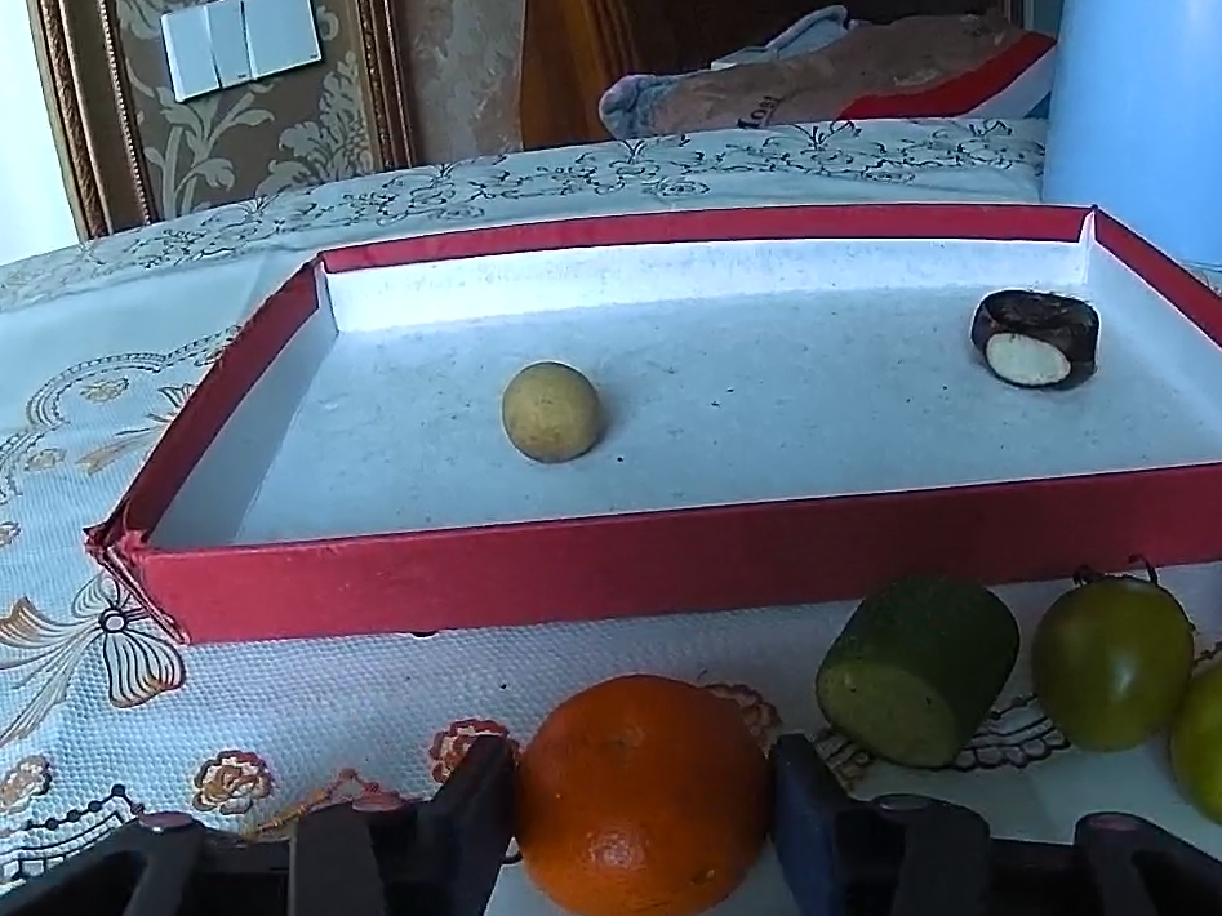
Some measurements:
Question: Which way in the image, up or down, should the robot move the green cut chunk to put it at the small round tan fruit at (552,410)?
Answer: Up.

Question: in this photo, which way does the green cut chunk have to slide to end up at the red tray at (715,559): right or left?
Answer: Left.

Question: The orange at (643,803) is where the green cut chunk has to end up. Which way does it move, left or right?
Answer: Left.

